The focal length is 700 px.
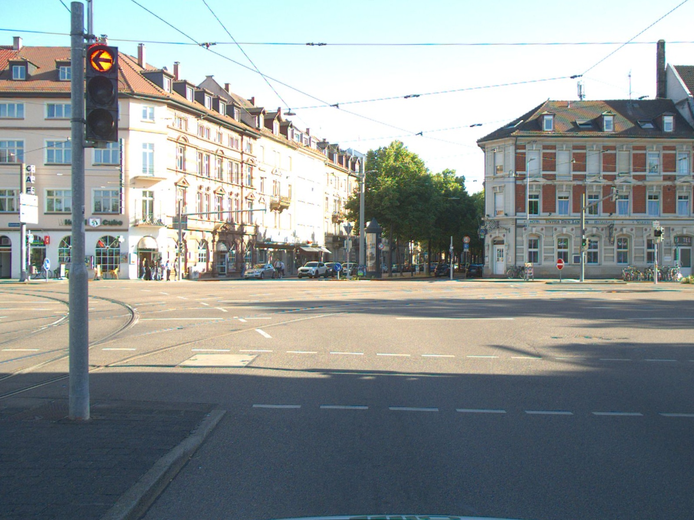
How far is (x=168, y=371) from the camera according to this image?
8660 millimetres

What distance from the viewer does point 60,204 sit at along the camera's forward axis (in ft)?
191

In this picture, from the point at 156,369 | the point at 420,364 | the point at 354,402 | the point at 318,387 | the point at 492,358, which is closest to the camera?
the point at 354,402

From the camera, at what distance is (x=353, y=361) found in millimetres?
9864

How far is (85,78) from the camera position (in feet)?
20.4

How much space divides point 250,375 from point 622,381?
15.2 feet

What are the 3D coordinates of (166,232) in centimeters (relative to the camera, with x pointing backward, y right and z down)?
(-5926, -1510, -221)

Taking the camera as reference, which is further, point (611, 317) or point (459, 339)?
point (611, 317)

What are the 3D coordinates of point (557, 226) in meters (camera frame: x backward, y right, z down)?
(-57.36, 17.38, -2.62)

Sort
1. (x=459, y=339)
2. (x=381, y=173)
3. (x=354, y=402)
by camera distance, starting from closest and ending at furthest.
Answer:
(x=354, y=402), (x=459, y=339), (x=381, y=173)

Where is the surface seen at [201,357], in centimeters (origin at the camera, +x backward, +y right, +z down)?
(-998, -206, 132)

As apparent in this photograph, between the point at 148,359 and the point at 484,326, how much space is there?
303 inches

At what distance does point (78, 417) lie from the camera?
20.3 ft

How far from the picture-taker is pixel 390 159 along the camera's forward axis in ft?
224

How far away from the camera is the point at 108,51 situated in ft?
20.4

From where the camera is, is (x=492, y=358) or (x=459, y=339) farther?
(x=459, y=339)

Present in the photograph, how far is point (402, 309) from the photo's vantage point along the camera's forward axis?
1910 centimetres

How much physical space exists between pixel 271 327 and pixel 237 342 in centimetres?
244

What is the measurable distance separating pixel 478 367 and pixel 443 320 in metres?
6.46

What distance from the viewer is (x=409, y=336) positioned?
42.9ft

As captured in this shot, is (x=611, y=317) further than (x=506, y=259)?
No

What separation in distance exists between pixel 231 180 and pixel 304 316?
56.8m

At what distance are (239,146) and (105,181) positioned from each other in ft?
59.8
